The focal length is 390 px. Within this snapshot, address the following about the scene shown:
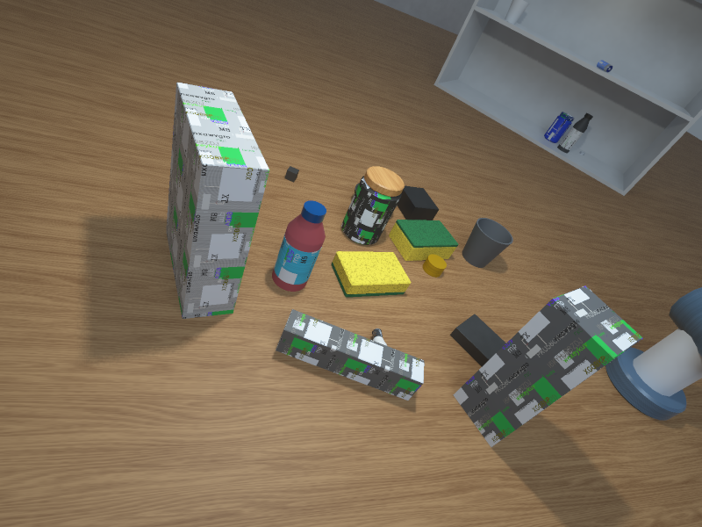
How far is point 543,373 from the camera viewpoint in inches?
16.75

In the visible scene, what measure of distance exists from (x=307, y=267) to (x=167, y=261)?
186 millimetres

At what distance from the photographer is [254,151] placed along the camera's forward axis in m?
0.380

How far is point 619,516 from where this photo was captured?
48.9 centimetres

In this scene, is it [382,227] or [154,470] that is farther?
[382,227]

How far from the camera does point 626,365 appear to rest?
0.665m

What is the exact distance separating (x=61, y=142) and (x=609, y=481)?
93.2 cm

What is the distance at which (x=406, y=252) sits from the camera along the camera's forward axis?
708mm

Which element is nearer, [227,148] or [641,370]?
[227,148]

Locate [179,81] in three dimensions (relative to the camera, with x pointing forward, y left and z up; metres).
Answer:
(0.907, 0.394, 0.419)

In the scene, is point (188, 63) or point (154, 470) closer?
point (154, 470)

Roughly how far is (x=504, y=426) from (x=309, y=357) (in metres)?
0.249

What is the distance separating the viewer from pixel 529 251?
917mm

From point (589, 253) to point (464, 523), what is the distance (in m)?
0.849

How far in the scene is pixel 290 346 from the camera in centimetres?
47.4

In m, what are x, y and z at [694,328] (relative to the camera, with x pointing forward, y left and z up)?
(0.587, -0.512, -0.096)

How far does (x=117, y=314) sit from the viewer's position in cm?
44.5

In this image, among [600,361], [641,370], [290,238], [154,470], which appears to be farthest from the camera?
[641,370]

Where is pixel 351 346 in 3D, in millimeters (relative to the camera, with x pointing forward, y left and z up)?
(474, -1, -100)

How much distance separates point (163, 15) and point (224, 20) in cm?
22.8

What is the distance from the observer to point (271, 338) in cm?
49.5

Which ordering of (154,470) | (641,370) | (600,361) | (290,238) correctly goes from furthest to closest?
(641,370) → (290,238) → (600,361) → (154,470)

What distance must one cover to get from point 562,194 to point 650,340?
614 mm
